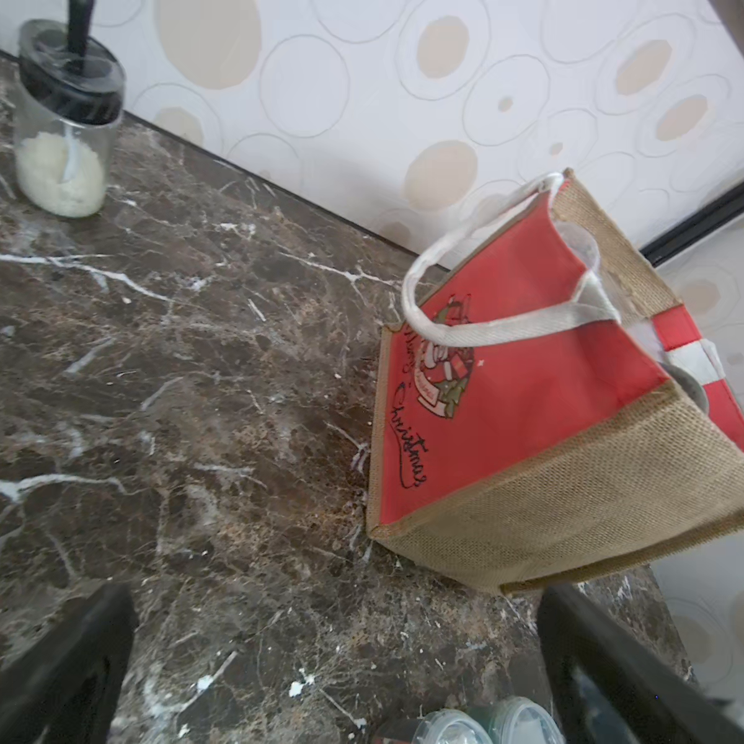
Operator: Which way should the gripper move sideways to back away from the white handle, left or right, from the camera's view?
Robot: left
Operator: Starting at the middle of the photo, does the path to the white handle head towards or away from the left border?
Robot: away from
